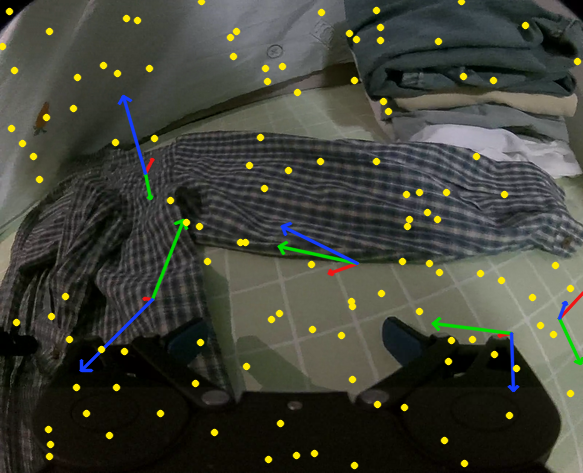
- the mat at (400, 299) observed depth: 15.7 centimeters.
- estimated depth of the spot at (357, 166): 20.7 centimeters.
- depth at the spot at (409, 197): 18.1 centimeters.
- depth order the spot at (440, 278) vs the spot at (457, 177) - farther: The spot at (457, 177).
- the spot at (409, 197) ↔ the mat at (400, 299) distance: 7.4 centimeters.
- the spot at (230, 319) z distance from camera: 16.6 centimeters.
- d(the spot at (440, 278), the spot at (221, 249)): 16.3 centimeters.
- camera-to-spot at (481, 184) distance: 18.1 centimeters.
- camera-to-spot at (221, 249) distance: 20.9 centimeters.
